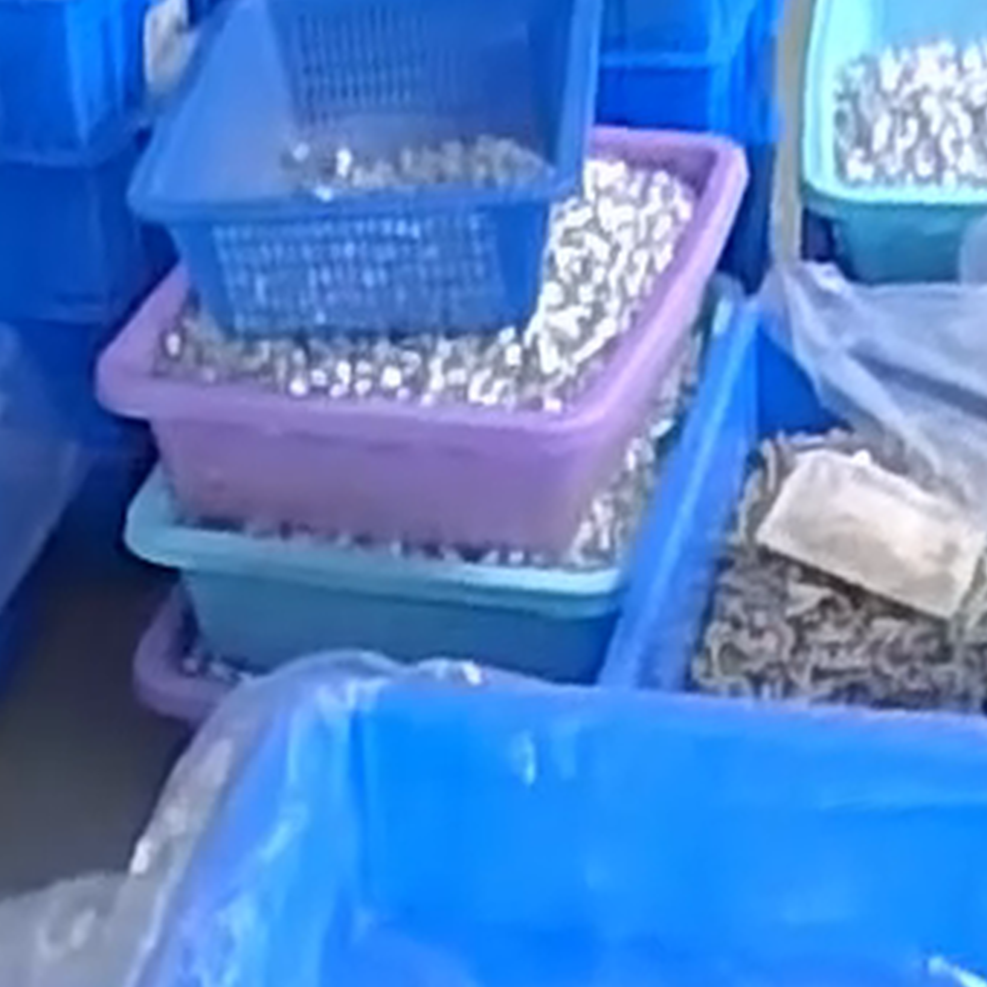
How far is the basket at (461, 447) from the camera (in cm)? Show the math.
Edge pixels: (97, 395), (743, 178)
Real span ≈ 39.2 cm
Span in the image = √((743 − 97)² + (395 − 178)²) = 681 px
Focal length ≈ 2230 px
Depth = focal length × real span / span in the image = 2230 × 39.2 / 681 = 128.4 cm
